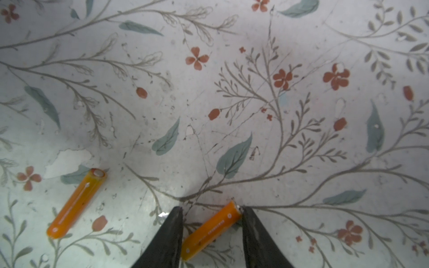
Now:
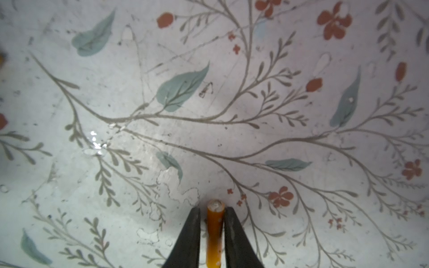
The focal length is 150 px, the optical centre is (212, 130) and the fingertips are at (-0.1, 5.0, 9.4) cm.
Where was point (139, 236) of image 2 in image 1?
out of view
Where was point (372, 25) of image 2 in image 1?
[367, 70]
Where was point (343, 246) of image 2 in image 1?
out of view
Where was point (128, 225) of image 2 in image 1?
out of view
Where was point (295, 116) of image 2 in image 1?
[334, 153]
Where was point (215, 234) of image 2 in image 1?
out of view
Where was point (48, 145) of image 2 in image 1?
[137, 233]
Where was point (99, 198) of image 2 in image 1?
out of view
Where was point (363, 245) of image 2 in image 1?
out of view
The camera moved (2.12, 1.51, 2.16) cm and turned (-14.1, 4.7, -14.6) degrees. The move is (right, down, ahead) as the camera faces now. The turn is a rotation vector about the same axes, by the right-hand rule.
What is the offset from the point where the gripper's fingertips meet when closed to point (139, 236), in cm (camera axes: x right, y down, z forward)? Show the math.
Match in image 1: out of view, so can't triangulate
Estimated depth ≈ 9.8 cm
Right of the camera ≈ -4.8 cm
Down from the camera ≈ 6.5 cm
From the fingertips = (right, down, depth) − fingertips = (-4.8, 6.5, 9.8) − (-0.1, 5.0, 9.4) = (-4.7, 1.5, 0.4) cm
Between the fingers? maybe
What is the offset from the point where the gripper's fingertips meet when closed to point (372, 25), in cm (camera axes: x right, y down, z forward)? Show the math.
Match in image 1: (367, 70)
Lens distortion: small
Without the rotation = (367, 70) rotated by (14.1, -4.7, 14.6) degrees = (371, 73)
Shift in y = 73 − 25 = 48 px
Pixels from centre = 73 − 130 = -57 px
Depth = (focal length × move down − pixels from centre × move ahead) / shift = (150 × 1.51 − (-57) × 2.16) / 48 = (226.5 − (-123.12)) / 48 = 349.62 / 48 = 7.3 cm
Right of the camera ≈ 7.8 cm
Down from the camera ≈ -4.8 cm
From the fingertips = (right, down, depth) − fingertips = (7.8, -4.8, 7.3) − (-0.1, 5.0, 9.4) = (7.9, -9.8, -2.1) cm
Between the fingers? no
